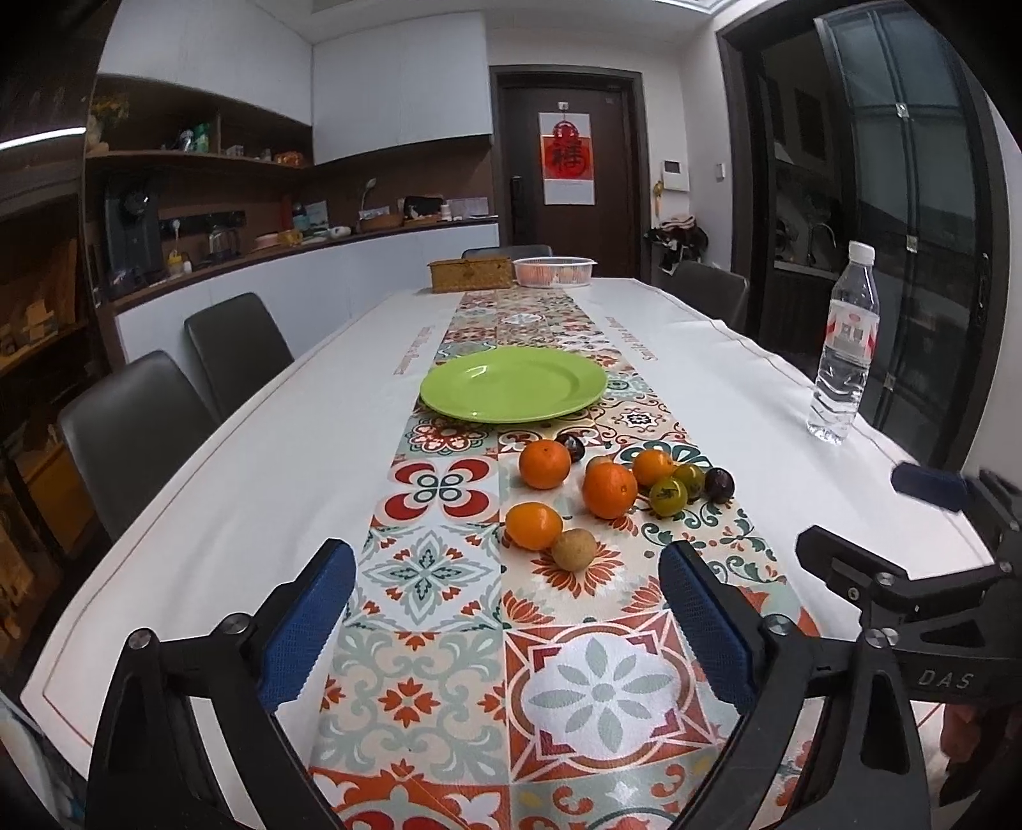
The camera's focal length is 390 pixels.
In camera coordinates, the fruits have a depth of 26.2 cm.
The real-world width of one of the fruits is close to 4.1 cm.
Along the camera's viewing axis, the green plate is 48.7 cm out.
